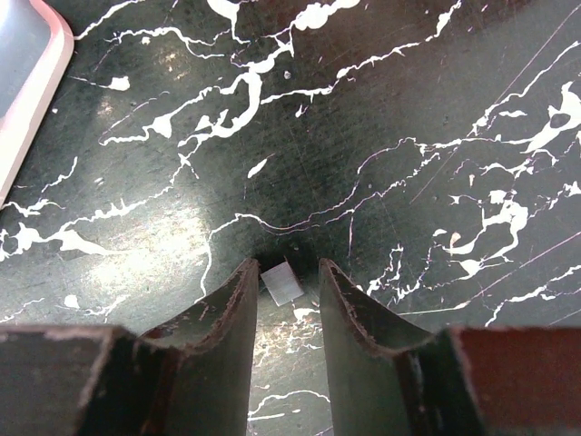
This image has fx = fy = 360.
- How much farther away does the spot at pixel column 310, row 382 sit than the spot at pixel column 72, row 156?
- 3.4cm.
- For this image, is the spot at pixel column 216, row 408 less than 3cm away from the camera? Reply YES or NO.
- NO.
- Let me know the depth of the spot at pixel column 308, row 89.
- 14.0cm.
- How far off is the spot at pixel column 365, row 27 from whoever took this picture?
- 13.7cm.
- distance from camera to the spot at pixel column 155, row 83?
- 13.3cm.
- What is the depth value of the spot at pixel column 332, row 185?
- 14.9cm.
- Roughly how far is the spot at pixel column 365, row 27 from the spot at pixel column 310, row 382 in the actual scene?
- 15.7cm.
